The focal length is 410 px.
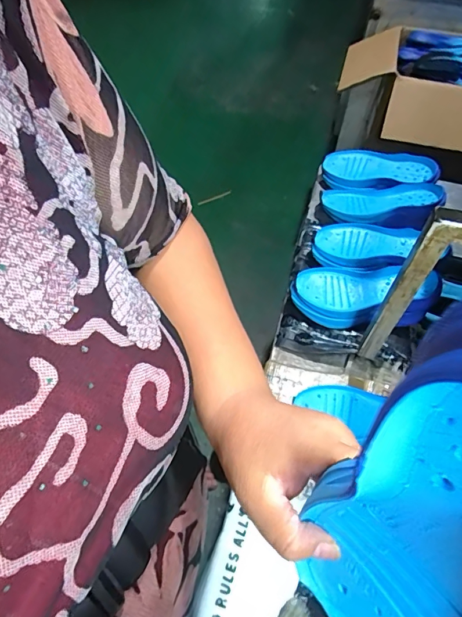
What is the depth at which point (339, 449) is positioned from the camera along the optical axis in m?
0.22

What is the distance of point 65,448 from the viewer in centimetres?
18.6

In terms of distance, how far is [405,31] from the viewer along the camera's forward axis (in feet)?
4.22

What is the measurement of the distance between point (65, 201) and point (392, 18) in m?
1.60

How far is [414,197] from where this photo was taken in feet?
2.77

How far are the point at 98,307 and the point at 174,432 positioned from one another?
0.08 metres

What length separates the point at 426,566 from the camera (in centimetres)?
17.5

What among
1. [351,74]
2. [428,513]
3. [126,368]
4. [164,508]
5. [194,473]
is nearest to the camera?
[428,513]

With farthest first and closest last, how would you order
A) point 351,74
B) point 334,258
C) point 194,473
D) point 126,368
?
point 351,74, point 334,258, point 194,473, point 126,368

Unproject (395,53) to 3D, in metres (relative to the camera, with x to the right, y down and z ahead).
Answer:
(0.506, -0.784, 1.274)

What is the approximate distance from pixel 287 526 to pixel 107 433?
0.11 metres

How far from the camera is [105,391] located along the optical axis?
7.84 inches

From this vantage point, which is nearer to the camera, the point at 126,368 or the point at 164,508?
the point at 126,368

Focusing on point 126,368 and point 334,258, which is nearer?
point 126,368

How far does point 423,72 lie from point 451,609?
1389mm

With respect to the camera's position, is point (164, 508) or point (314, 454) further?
point (164, 508)

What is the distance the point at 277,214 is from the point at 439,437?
2079mm

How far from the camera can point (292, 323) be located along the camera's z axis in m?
0.73

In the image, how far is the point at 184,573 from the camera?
32.9 centimetres

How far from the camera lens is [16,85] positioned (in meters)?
0.18

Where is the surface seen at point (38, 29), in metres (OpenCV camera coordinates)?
(-0.088, -0.127, 0.189)

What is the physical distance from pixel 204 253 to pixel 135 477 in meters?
0.21

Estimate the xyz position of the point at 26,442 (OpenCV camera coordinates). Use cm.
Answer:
(-8.5, 5.6, 17.3)
